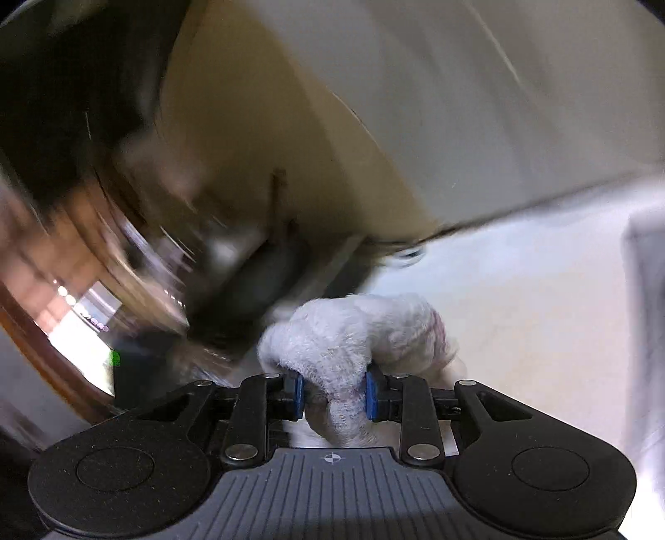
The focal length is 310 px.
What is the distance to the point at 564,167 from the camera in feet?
0.978

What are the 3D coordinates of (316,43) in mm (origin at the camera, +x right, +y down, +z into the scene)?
(-22, -361, 358)

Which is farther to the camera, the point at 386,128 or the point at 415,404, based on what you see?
the point at 386,128

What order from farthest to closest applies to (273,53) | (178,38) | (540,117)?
(178,38), (273,53), (540,117)

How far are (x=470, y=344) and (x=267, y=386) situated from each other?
0.244 m

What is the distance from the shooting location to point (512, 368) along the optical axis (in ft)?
0.743

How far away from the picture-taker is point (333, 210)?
24.43 inches

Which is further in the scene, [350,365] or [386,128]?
[386,128]

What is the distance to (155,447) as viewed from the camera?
52 mm

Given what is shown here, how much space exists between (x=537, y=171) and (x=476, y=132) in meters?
0.098

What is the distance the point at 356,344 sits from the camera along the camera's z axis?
0.119 m

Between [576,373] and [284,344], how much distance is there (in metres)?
0.218

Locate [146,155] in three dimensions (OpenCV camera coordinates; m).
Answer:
(-0.650, -0.463, 0.893)

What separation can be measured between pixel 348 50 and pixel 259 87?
201mm

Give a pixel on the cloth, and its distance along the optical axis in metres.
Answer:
(353,332), 0.121 metres

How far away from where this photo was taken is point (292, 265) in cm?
50.9

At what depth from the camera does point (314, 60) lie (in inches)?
15.12

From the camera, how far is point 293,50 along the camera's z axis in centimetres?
38.5
